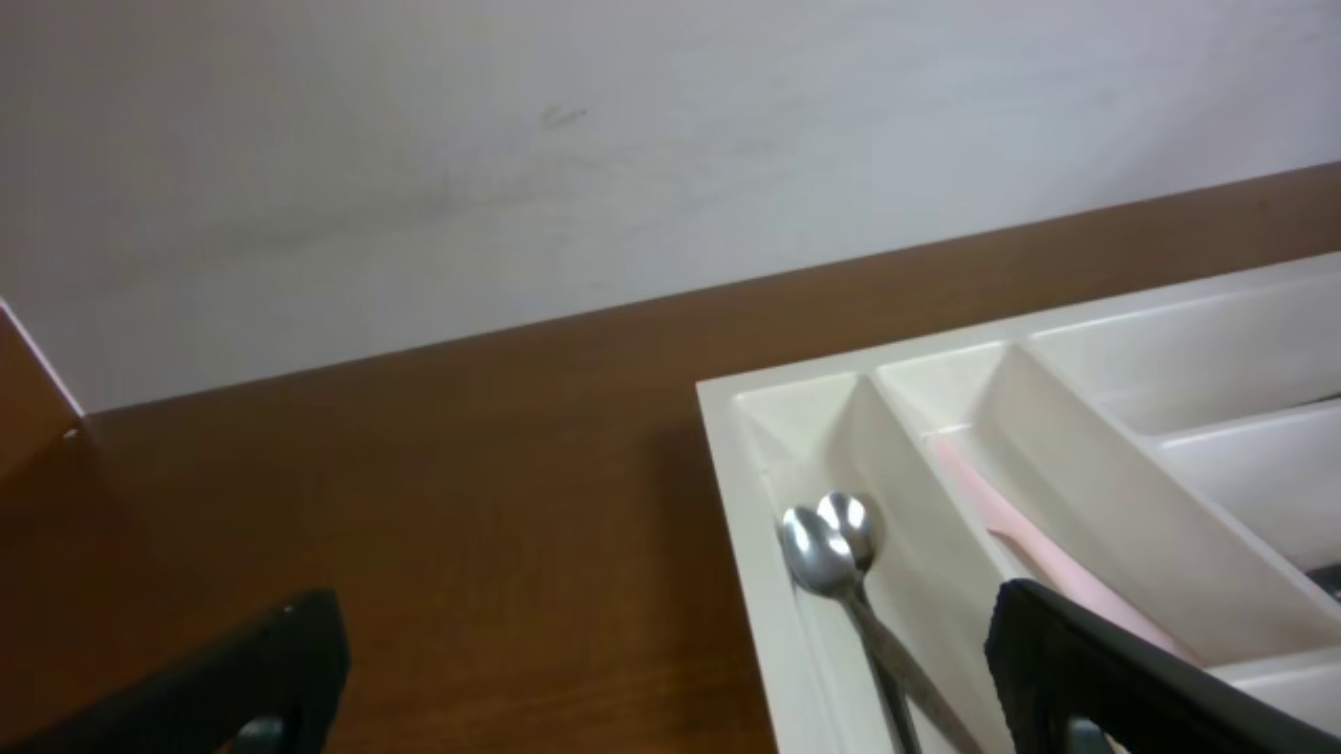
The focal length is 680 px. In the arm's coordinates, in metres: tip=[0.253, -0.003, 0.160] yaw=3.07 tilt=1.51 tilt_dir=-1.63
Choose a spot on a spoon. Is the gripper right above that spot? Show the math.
Spoon: at (818, 551)
Spot straight below the gripper: below the picture
Gap right in the picture ≈ 0.039 m
Gap up in the picture ≈ 0.161 m
Picture right, in the arm's axes = (cos(yaw), sin(yaw)) = (cos(3.07), sin(3.07)) = (-0.997, 0.072)
Picture up, in the arm's axes = (-sin(yaw), cos(yaw)) = (-0.072, -0.997)
Move = gap right × picture right + gap up × picture up = 0.039 × (-0.997, 0.072) + 0.161 × (-0.072, -0.997) = (-0.050, -0.158) m
New position = tip + move = (0.253, -0.003) + (-0.050, -0.158) = (0.203, -0.161) m
Distance to move = √((-0.050)² + (-0.158)²) = 0.166 m
Lined up (within 0.02 m)? 0.166 ≥ 0.02, so no
